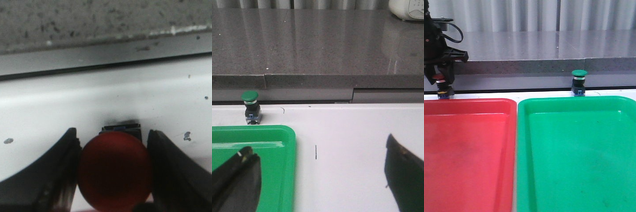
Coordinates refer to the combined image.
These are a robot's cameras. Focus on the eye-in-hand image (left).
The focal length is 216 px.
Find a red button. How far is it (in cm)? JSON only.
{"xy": [115, 169], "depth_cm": 10.0}
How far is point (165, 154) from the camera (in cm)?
9.3
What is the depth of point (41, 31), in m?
0.090
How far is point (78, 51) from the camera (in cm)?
9.6
